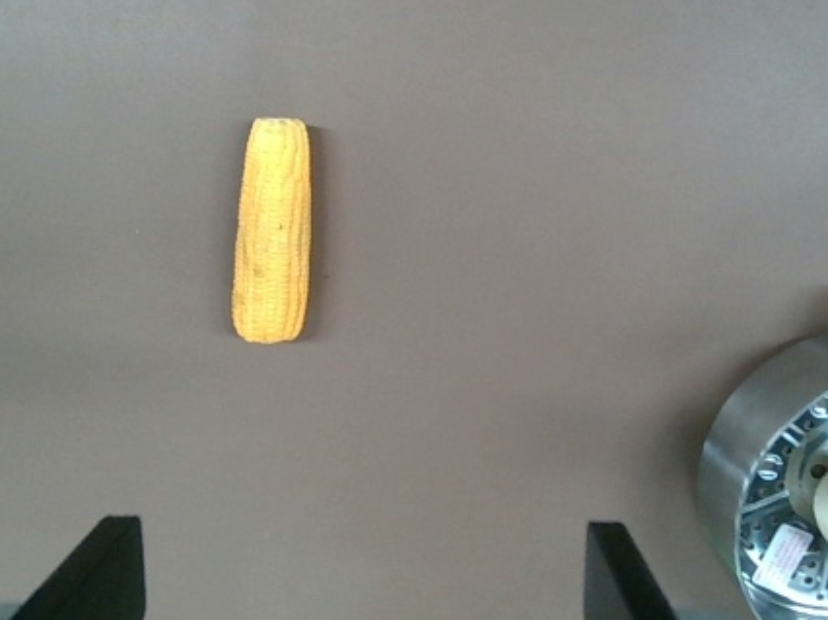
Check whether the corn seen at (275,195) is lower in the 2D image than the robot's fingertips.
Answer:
no
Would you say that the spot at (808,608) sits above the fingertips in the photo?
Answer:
no
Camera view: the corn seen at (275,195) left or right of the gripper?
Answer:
left
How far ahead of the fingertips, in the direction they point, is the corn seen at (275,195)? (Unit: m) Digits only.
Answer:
0.341
